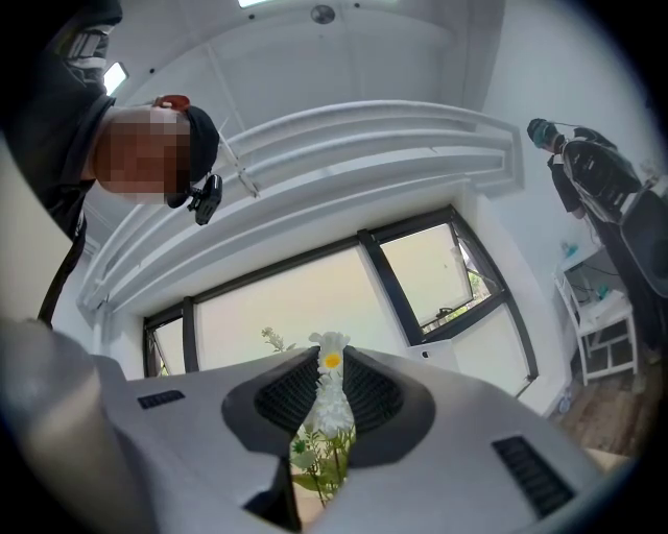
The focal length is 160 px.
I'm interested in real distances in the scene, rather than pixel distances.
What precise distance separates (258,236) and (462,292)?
1.667 metres

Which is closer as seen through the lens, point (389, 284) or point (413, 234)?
point (389, 284)

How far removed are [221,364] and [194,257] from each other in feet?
2.809

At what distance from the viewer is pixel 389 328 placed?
0.961 m

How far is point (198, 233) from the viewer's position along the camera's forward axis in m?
0.889

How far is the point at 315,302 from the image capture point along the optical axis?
108.3cm

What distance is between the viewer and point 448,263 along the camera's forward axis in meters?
1.189

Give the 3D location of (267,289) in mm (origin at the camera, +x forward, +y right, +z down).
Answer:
(1163, -505, 156)

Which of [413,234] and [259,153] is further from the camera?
[413,234]

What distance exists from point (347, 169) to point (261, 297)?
110.4 centimetres

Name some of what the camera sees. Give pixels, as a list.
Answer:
- daisy-topped sprig (330, 402)

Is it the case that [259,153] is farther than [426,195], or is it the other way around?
[426,195]

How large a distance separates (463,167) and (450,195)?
0.390 m

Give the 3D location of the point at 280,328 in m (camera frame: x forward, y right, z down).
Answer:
(1.041, -0.371, 0.414)

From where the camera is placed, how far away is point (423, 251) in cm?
121.2

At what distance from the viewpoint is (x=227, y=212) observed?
88.0 cm

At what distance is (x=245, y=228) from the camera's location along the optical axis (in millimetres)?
986

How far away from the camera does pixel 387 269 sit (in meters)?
1.025
